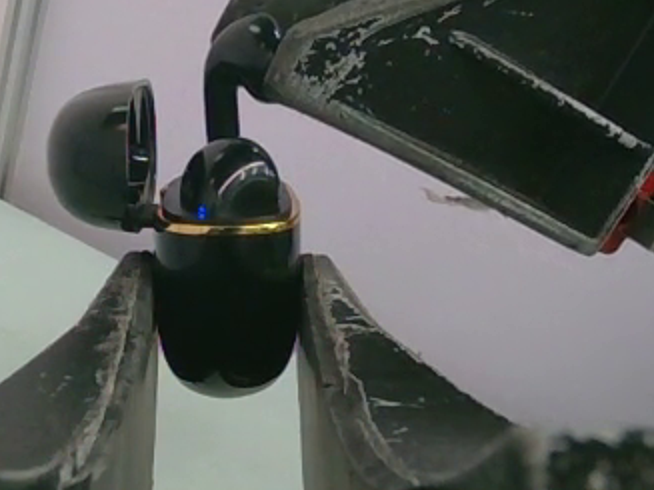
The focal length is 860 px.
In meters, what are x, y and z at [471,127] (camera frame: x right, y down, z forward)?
(0.027, -0.023, 0.167)

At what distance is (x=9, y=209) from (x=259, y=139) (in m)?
0.289

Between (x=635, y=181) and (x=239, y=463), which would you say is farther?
(x=239, y=463)

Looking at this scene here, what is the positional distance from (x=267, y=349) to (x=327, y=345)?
2.6cm

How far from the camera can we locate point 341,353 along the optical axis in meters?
0.103

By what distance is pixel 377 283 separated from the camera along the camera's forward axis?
79.9cm

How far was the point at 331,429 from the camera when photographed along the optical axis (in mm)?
90

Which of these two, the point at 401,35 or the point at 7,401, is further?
the point at 401,35

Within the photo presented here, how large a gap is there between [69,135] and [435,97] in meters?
0.071

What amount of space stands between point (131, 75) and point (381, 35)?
2.442 feet

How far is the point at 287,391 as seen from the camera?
0.732 meters

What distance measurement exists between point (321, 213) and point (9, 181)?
37.8 centimetres

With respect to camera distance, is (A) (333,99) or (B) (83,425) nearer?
(B) (83,425)

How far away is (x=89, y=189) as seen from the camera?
11.9 cm

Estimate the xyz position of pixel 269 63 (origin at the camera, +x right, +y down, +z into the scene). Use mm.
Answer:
(-10, -32, 149)

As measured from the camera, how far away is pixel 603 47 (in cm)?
17.0

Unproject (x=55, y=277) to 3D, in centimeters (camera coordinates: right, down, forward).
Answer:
(-25.3, 2.9, 78.4)

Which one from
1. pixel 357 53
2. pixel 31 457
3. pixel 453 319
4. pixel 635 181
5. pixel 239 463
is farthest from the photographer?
pixel 453 319

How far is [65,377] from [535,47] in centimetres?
11.2

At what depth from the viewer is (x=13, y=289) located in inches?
29.13

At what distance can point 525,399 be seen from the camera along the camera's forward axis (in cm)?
77.1

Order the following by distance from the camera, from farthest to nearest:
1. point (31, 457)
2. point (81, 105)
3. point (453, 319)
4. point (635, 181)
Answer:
point (453, 319)
point (635, 181)
point (81, 105)
point (31, 457)

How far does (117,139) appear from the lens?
0.118 meters
